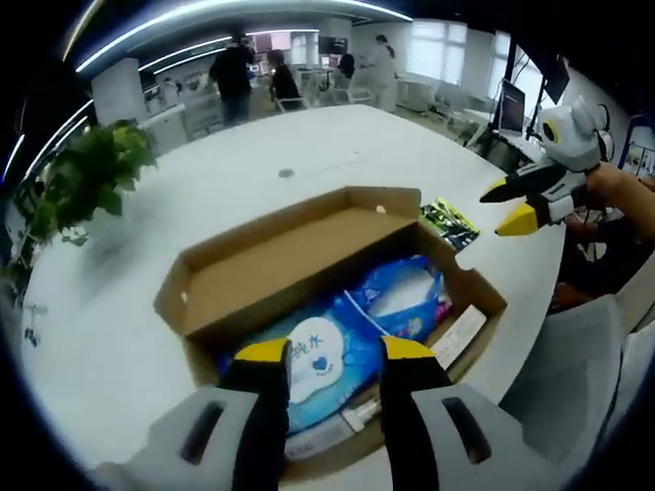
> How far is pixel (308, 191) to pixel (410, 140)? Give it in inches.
18.6 inches.
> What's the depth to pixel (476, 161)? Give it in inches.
24.1 inches.
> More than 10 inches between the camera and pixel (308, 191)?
Yes.
